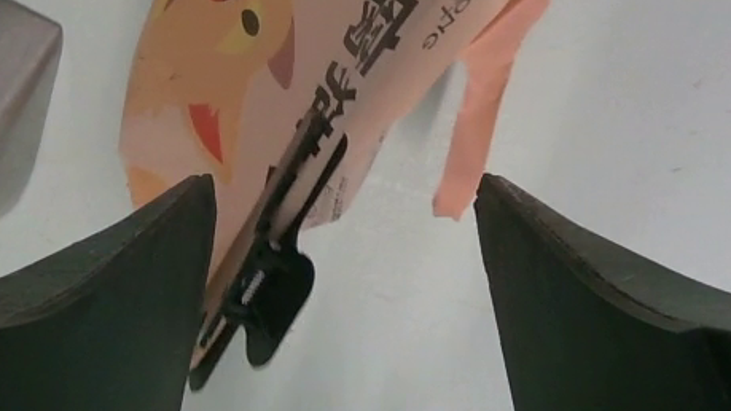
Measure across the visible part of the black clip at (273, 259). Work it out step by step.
True span ≈ 2.0 cm
Opposite edges: (250, 249), (312, 278)
Apparent span = √((312 - 250)² + (278 - 249)²) = 68 px
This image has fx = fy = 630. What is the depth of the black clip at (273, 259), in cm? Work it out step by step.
Distance from the camera = focal length · true span / apparent span = 630 · 2.0 / 68 = 18.5 cm
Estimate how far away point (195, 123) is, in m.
0.22
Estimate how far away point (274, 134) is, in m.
0.21
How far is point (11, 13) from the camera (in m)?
0.34
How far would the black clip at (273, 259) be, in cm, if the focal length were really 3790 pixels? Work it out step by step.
Distance from the camera = focal length · true span / apparent span = 3790 · 2.0 / 68 = 111.5 cm
